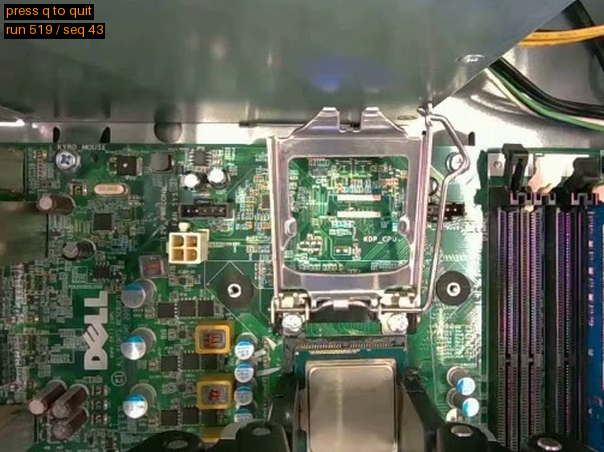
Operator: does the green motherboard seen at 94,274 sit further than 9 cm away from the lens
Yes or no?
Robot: yes
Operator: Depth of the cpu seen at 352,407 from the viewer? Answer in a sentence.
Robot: The distance from the camera to the cpu seen at 352,407 is 15.5 cm.
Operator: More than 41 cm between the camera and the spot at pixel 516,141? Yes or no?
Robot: no
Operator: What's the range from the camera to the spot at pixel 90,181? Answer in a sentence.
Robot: The spot at pixel 90,181 appears at a camera distance of 16.2 cm.
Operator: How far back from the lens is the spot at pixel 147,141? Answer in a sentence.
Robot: The z-distance from the camera to the spot at pixel 147,141 is 17.0 cm.
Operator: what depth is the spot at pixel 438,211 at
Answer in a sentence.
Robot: The image puts the spot at pixel 438,211 at a depth of 15.5 cm.
